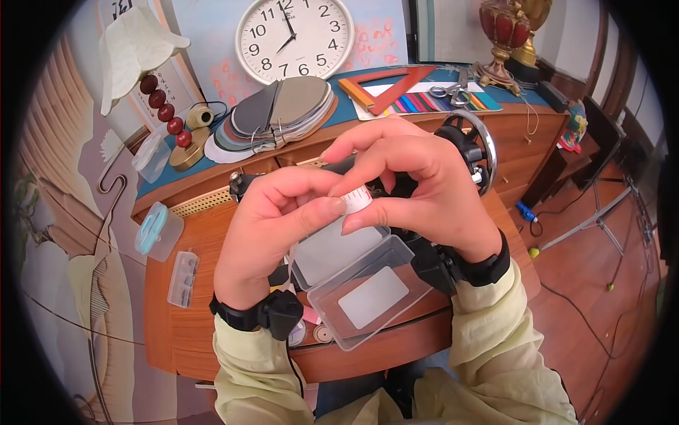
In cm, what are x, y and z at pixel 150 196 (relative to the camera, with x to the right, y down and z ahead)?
(-55.0, -4.3, 42.4)

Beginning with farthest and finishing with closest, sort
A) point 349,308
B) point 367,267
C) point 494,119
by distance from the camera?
point 494,119
point 367,267
point 349,308

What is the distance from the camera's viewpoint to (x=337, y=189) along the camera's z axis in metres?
0.139

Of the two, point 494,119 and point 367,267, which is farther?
point 494,119

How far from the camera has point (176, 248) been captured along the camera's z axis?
1.430ft

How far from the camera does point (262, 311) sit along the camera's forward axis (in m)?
0.192

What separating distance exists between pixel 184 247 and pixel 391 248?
497 millimetres

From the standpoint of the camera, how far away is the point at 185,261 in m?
0.397

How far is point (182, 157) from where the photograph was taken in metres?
0.435

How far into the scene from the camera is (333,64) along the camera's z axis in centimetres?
50.3

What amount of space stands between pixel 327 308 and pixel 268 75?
0.596 meters

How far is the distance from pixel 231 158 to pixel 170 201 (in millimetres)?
214

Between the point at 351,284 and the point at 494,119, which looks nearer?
the point at 351,284

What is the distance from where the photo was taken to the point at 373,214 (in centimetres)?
14.2

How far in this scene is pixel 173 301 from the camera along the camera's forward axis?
1.116ft

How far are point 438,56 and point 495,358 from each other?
2.603ft

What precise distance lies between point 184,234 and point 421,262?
55.3 cm

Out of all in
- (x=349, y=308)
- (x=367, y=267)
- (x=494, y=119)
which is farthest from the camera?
(x=494, y=119)

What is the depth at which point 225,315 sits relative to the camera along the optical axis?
0.179m

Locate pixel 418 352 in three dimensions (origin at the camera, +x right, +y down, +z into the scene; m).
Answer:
(0.112, 0.216, 0.269)

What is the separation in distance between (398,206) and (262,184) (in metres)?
0.100

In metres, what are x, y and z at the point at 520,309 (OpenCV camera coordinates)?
(0.211, 0.119, 0.178)
